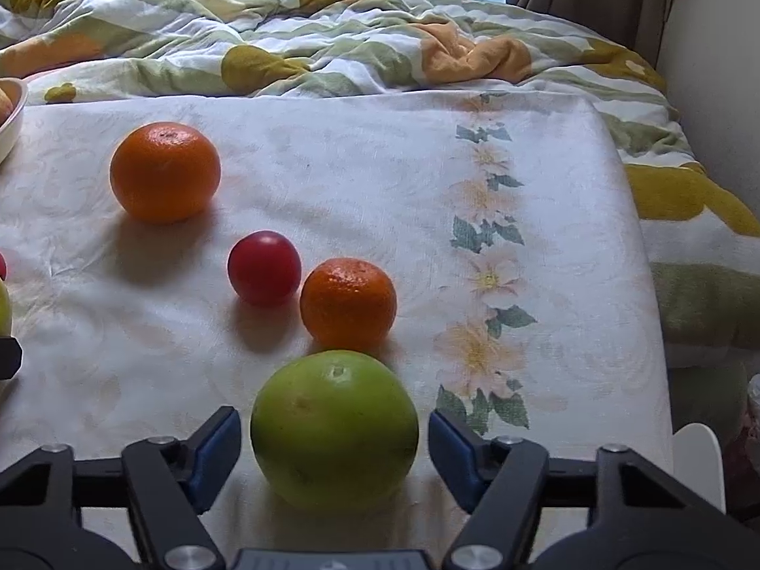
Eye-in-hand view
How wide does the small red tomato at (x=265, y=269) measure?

Approx. 0.030m.

